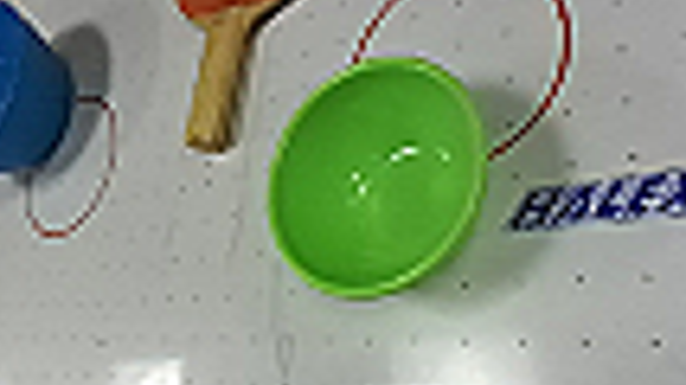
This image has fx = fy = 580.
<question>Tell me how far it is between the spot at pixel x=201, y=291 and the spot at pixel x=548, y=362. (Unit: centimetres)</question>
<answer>22.2 cm</answer>
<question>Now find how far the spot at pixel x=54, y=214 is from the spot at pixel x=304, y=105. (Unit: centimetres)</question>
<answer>31.9 cm</answer>
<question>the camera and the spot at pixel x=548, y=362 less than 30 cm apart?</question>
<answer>yes</answer>
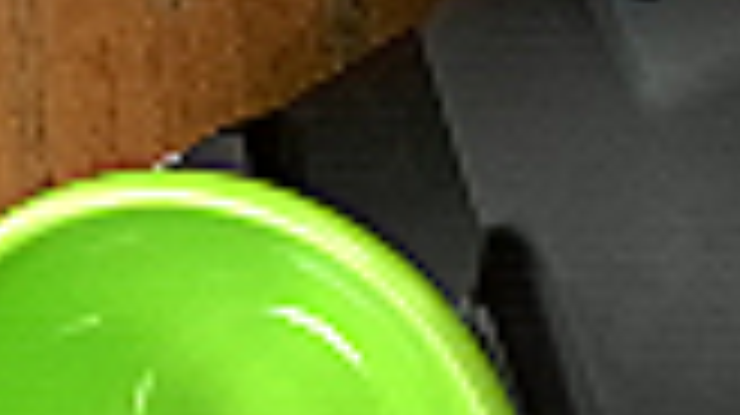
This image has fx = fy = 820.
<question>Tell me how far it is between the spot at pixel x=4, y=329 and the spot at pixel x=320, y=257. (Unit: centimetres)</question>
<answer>6.2 cm</answer>
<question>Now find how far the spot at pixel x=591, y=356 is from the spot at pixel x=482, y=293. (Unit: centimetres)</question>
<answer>7.5 cm</answer>
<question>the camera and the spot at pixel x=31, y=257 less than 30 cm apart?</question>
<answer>yes</answer>
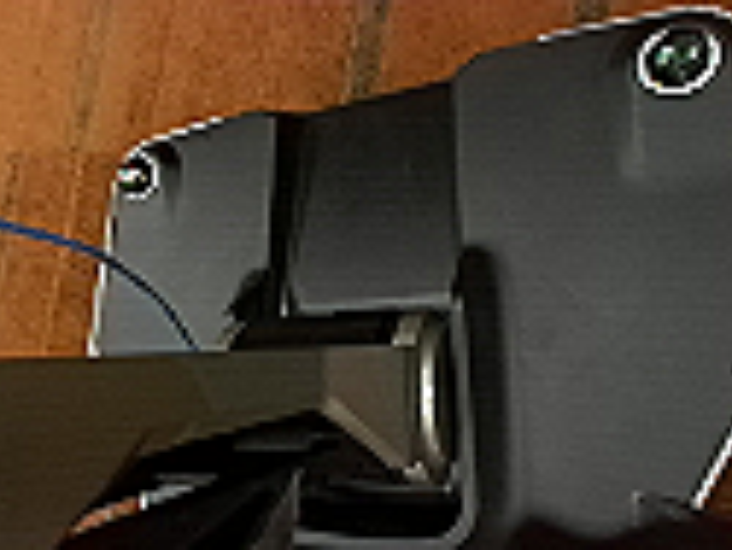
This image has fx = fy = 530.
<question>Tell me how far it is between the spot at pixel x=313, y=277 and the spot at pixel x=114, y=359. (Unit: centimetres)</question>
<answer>34.8 cm</answer>
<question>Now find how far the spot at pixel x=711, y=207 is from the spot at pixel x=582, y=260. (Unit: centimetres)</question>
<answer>9.3 cm</answer>
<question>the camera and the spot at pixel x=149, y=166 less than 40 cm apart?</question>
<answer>no</answer>
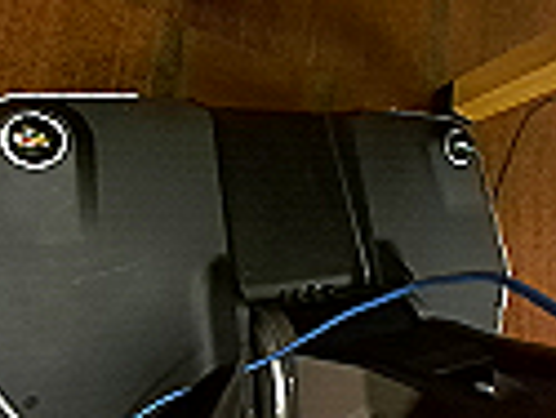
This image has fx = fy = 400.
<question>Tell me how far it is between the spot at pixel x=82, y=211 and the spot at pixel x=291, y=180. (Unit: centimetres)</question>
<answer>23.9 cm</answer>
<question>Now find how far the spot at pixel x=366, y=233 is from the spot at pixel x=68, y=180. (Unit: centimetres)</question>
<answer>33.7 cm</answer>
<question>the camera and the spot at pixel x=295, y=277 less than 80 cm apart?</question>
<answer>yes</answer>
